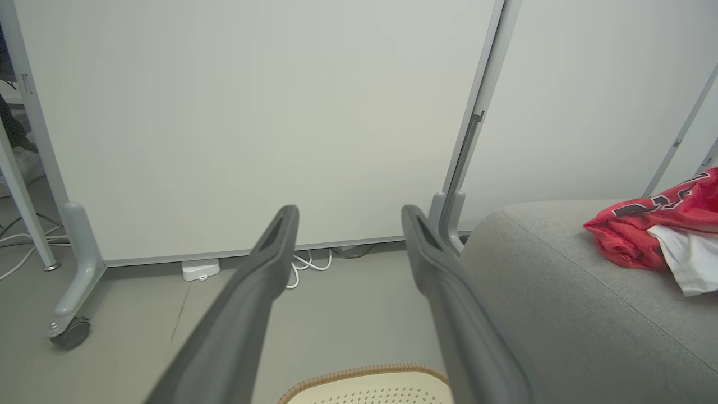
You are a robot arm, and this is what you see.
Distance of pixel (347,368) from the lens?
Options: 57.7 cm | 169.4 cm | 82.6 cm | 118.3 cm
57.7 cm
dist pixel (519,215) to pixel (347,368)?
Options: 184.9 cm | 49.1 cm | 95.3 cm | 25.3 cm
49.1 cm
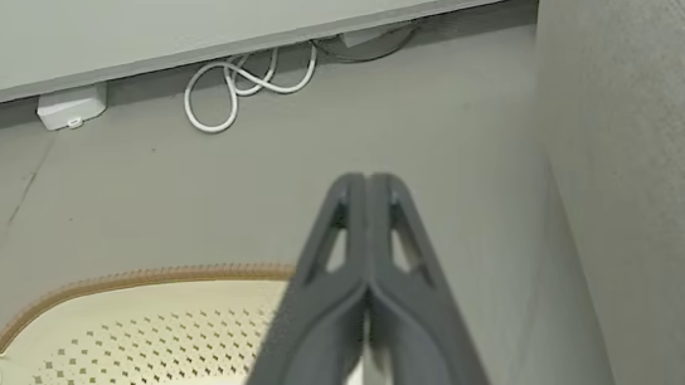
Distance of pixel (679,291) from the lens?
Options: 26.1 cm | 14.0 cm | 48.6 cm | 90.5 cm
26.1 cm
dist pixel (679,291) to pixel (81,116)?
Options: 86.9 cm | 48.7 cm | 27.3 cm
86.9 cm
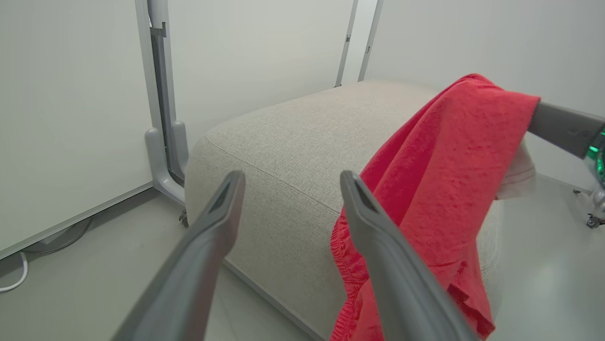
Distance of pixel (148,257) from the lens?
Options: 62.0 cm | 5.8 cm | 12.8 cm | 28.2 cm
62.0 cm
dist pixel (550,218) to pixel (274,113)?
Options: 250.2 cm | 169.0 cm | 114.1 cm
114.1 cm
